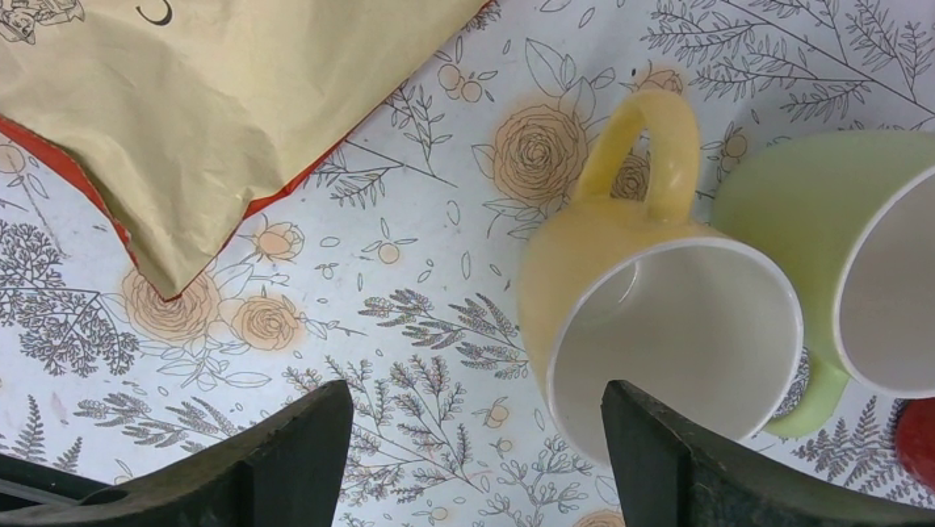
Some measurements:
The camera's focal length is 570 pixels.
Operator: Spin the picture a full turn in its own plane. Which side of the green mug located at (915,256) is the upright yellow mug located at (659,329) on then, left or right?
Robot: Left.
Operator: Split the photo with one vertical cut so the upright yellow mug located at (659,329) and the green mug located at (915,256) land in different parts: is the upright yellow mug located at (659,329) in the left or right part?
Robot: Left.
